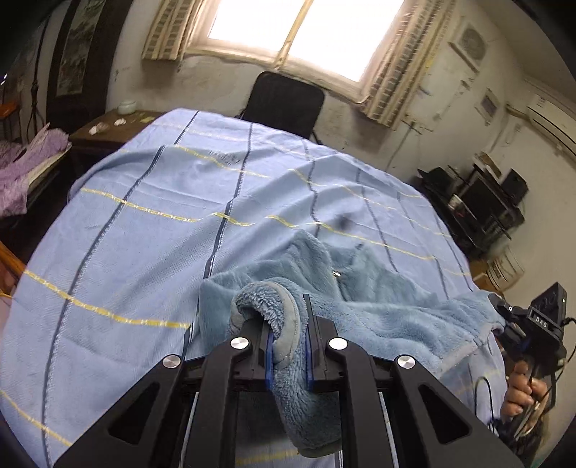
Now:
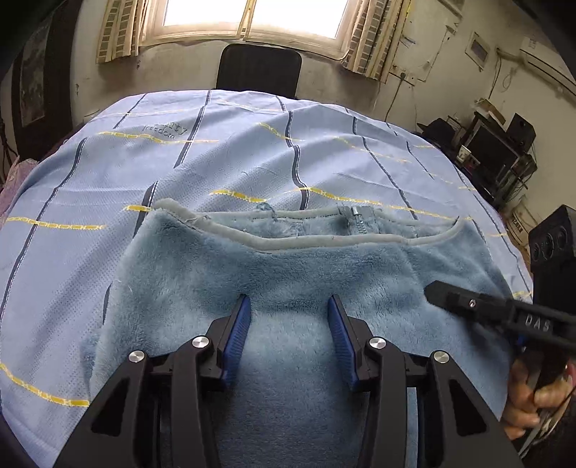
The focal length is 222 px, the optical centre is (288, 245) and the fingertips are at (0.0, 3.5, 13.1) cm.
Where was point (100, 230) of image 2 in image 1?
[189, 222]
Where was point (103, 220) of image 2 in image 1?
[190, 216]
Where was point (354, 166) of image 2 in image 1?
[351, 210]
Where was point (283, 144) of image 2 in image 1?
[306, 187]
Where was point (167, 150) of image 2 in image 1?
[227, 175]
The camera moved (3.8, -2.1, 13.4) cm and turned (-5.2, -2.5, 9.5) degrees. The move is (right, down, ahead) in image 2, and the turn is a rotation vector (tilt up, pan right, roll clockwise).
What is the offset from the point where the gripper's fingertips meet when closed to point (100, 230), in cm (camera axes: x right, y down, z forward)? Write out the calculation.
Same point in image 1: (189, 222)
Lens distortion: too large to triangulate
Estimated depth ≈ 13.8 cm
Right of the camera ≈ -16.1 cm
Down from the camera ≈ -1.3 cm
From the fingertips = (right, down, depth) - fingertips = (-16.1, -1.3, 13.8) - (0.0, 3.5, 13.1) = (-16.1, -4.8, 0.7) cm
Would the fingertips close on that exact spot? no
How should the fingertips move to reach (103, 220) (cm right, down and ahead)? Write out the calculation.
Same point in image 1: (190, 216)
Lens distortion: too large to triangulate
Estimated depth ≈ 14.5 cm
Right of the camera ≈ -16.4 cm
Down from the camera ≈ -2.2 cm
From the fingertips = (right, down, depth) - fingertips = (-16.4, -2.2, 14.5) - (0.0, 3.5, 13.1) = (-16.4, -5.7, 1.4) cm
Would the fingertips close on that exact spot? no
